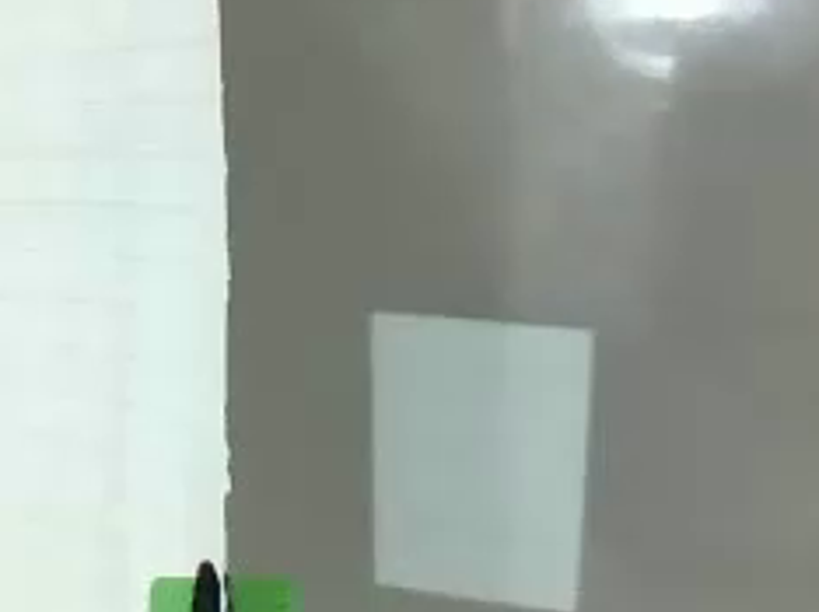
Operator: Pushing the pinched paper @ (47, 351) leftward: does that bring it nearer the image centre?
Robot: no
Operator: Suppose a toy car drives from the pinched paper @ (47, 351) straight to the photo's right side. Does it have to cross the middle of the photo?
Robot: yes
